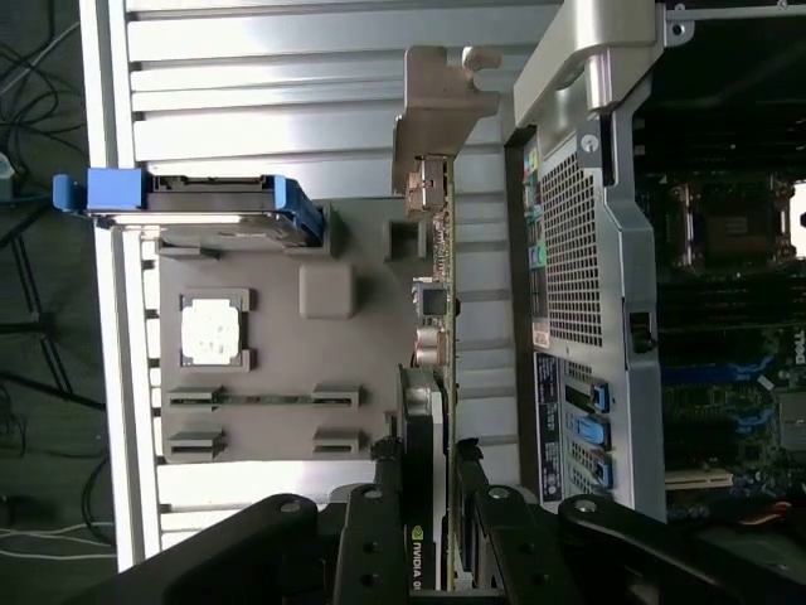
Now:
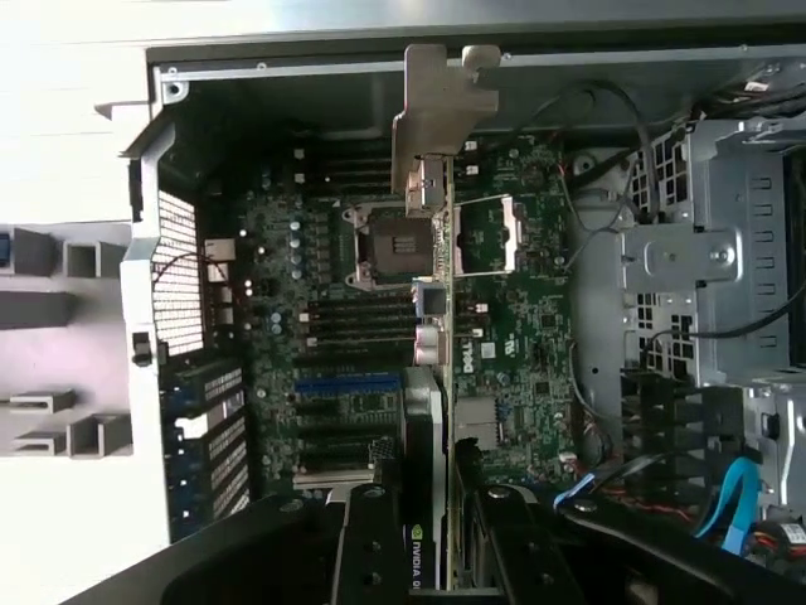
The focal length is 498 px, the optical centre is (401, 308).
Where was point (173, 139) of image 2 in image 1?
[648, 91]
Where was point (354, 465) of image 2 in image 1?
[680, 466]
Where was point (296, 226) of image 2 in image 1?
hidden
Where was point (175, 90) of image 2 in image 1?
[678, 31]
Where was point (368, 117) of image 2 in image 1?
[736, 82]
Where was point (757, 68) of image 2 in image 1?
out of view
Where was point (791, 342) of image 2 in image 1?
out of view
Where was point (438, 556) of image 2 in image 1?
moved
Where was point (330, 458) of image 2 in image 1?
hidden
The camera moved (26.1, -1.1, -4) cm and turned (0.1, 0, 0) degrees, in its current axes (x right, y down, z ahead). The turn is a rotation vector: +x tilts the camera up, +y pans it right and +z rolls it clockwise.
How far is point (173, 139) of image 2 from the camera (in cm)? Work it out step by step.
Match in image 1: (648, 91)
Lens distortion: small
Corrected for the turn = (648, 91) rotated by (-0.1, 0, 0) degrees = (648, 92)
Disparity in x = 648 - 173 = 475 px
Pixels from centre = 648 - 401 = 247 px
Depth = (focal length * move right - pixels from centre * move ahead) / disparity = (498 * 26.1 - 247 * (-4)) / 475 = (12997.8 - (-988)) / 475 = 13985.8 / 475 = 29.4 cm
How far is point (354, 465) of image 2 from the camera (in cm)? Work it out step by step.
Match in image 1: (680, 466)
Lens distortion: small
Corrected for the turn = (680, 466) rotated by (-0.1, 0, 0) degrees = (680, 467)
Disparity in x = 680 - 354 = 326 px
Pixels from centre = 680 - 401 = 279 px
Depth = (focal length * move right - pixels from centre * move ahead) / disparity = (498 * 26.1 - 279 * (-4)) / 326 = (12997.8 - (-1116)) / 326 = 14113.8 / 326 = 43.3 cm
